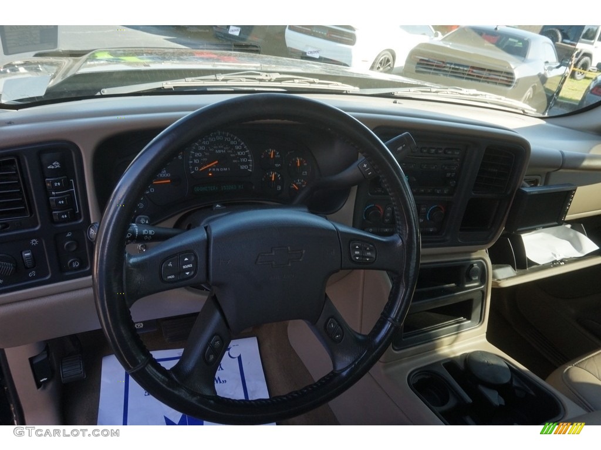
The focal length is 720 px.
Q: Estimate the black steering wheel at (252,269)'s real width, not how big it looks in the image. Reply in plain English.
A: It measures about 42.2cm.
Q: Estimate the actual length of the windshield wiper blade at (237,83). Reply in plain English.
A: My estimate is 45.3cm.
